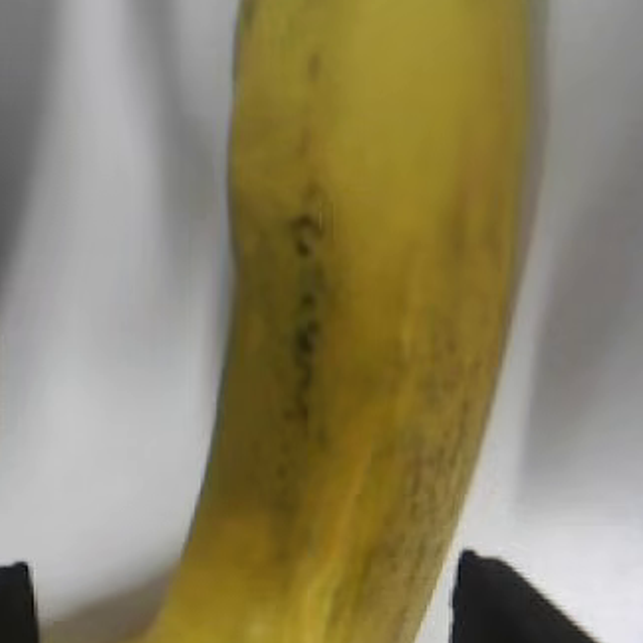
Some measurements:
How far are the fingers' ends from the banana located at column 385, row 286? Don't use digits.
forty-six millimetres
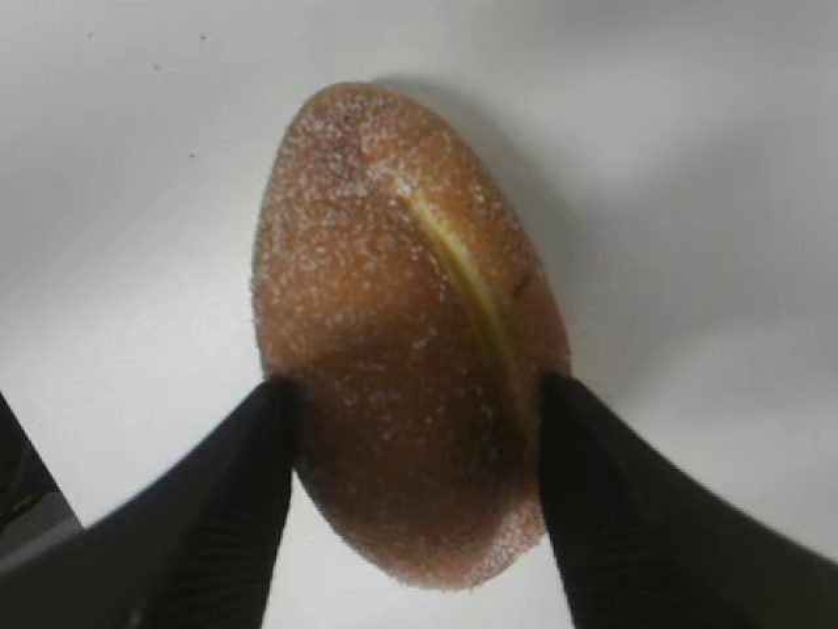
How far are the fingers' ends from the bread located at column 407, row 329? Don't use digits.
twenty-two millimetres
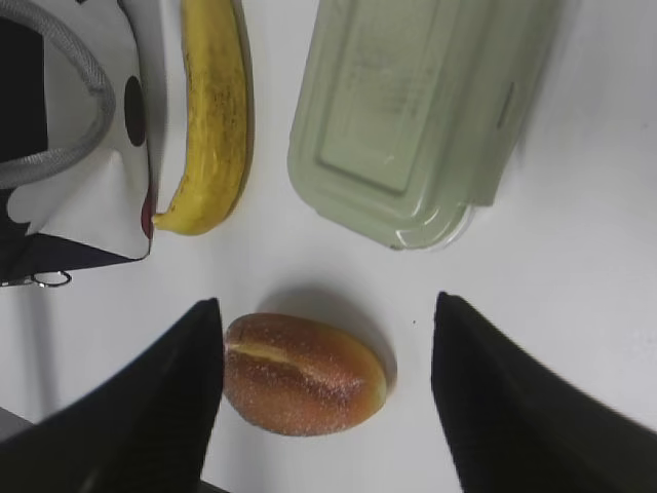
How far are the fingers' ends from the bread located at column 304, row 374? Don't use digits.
one hundred sixty-five millimetres
